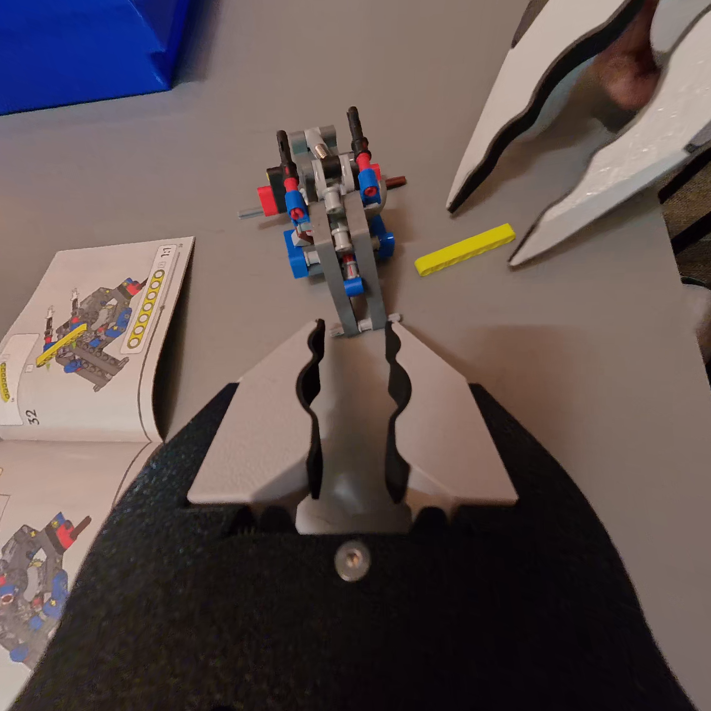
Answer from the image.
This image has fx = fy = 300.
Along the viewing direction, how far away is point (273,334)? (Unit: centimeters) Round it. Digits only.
17

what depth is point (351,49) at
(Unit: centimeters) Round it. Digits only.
22

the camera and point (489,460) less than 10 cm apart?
Yes.

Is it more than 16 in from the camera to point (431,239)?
No.

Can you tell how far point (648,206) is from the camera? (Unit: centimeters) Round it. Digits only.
16

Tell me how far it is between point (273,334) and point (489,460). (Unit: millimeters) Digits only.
135

